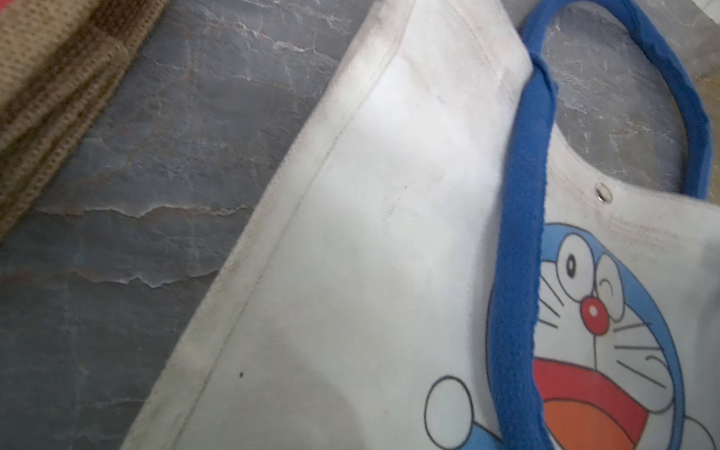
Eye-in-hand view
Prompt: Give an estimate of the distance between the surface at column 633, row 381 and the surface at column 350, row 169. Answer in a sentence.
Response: In the real scene, the surface at column 633, row 381 and the surface at column 350, row 169 are separated by 5.6 in, point to point.

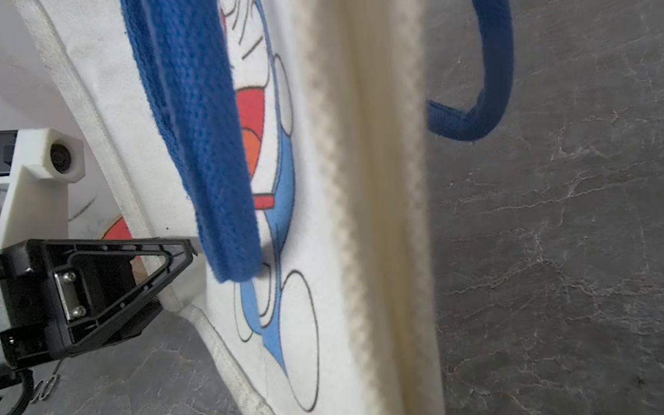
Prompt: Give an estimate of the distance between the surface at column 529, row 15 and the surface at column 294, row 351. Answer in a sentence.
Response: In the real scene, the surface at column 529, row 15 and the surface at column 294, row 351 are separated by 14.2 in, point to point.

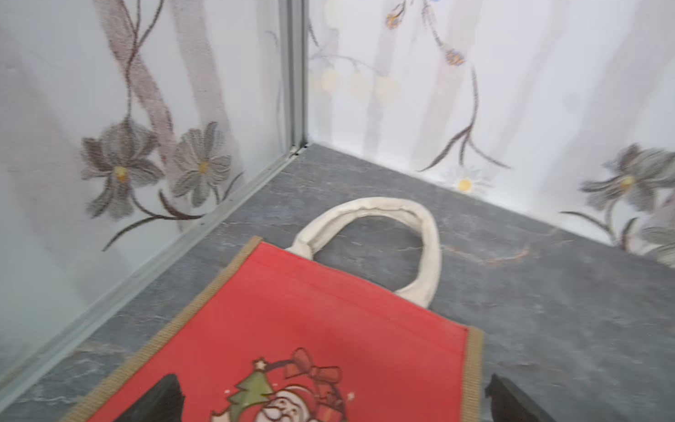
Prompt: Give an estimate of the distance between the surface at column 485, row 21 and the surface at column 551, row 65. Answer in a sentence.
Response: In the real scene, the surface at column 485, row 21 and the surface at column 551, row 65 are separated by 3.7 in, point to point.

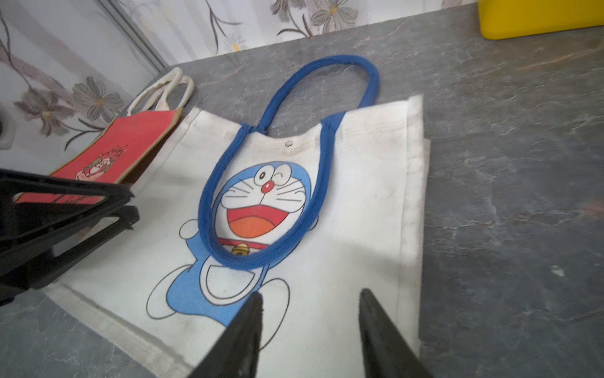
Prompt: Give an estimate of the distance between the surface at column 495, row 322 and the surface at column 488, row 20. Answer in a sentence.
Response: In the real scene, the surface at column 495, row 322 and the surface at column 488, row 20 are separated by 13.3 in, point to point.

